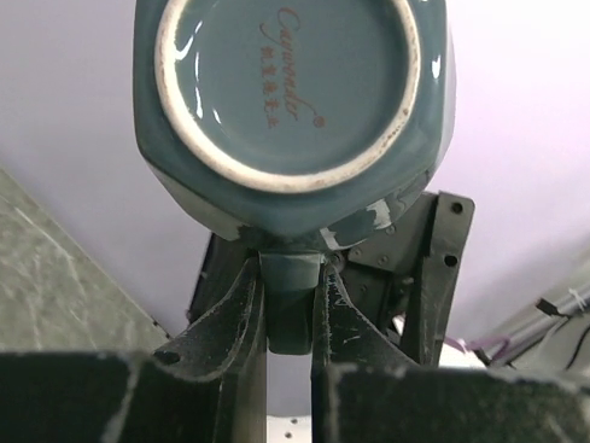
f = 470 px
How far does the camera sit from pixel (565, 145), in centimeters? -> 70.5 cm
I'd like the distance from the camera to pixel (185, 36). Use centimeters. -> 9.1 cm
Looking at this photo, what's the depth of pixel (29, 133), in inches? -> 28.4 in
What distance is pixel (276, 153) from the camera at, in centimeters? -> 9.1 cm
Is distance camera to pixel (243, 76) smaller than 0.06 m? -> no
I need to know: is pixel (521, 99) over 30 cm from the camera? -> yes
